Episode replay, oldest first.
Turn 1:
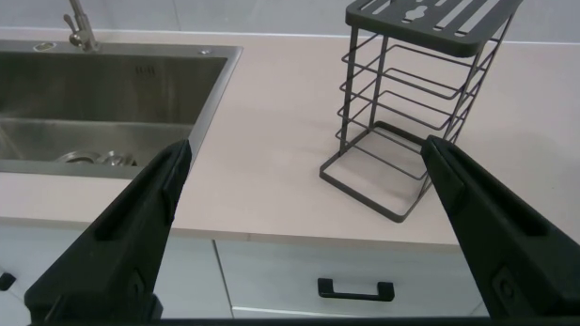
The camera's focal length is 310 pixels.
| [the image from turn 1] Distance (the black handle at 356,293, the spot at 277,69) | 376 mm |
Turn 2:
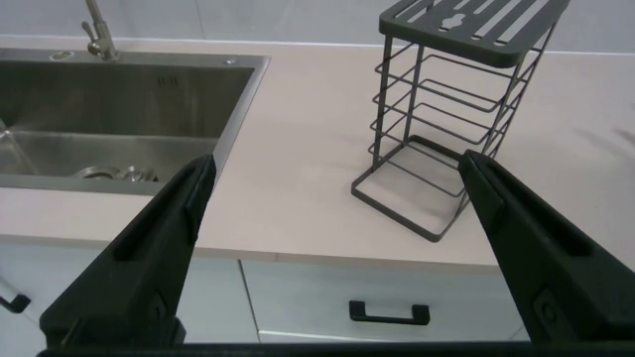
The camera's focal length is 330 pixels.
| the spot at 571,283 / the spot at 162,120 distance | 708 mm |
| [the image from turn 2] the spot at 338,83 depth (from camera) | 520 mm |
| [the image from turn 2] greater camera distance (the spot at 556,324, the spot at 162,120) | The spot at 162,120 |
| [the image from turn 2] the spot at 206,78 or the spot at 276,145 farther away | The spot at 206,78 |
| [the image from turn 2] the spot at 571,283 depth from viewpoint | 70 mm |
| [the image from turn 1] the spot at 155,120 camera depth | 662 mm |
